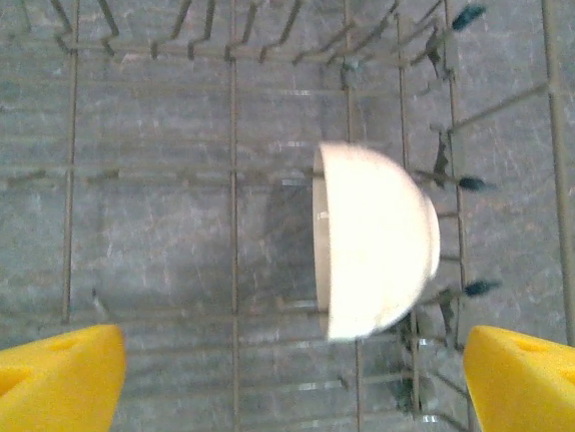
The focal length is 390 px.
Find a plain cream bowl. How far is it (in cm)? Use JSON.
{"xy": [376, 228], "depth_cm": 18.8}
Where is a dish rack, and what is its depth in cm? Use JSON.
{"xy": [148, 179], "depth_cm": 30.3}
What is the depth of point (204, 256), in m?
0.304
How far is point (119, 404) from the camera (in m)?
0.281
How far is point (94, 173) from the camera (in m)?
0.296
